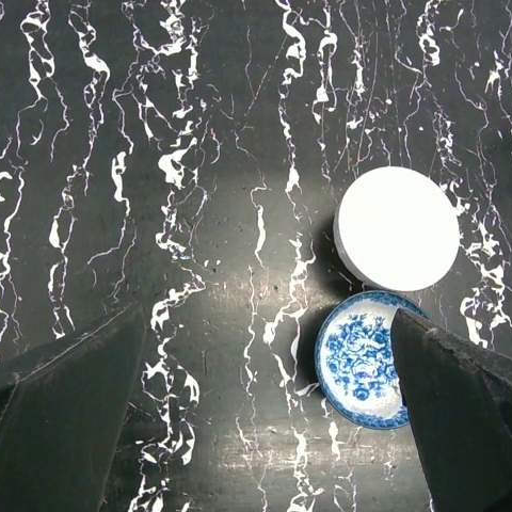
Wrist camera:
In this image, the blue-and-white bowl seen at x=355, y=362 sits on the gripper's right.
The camera is separated from the blue-and-white bowl seen at x=355, y=362 by 40 cm.
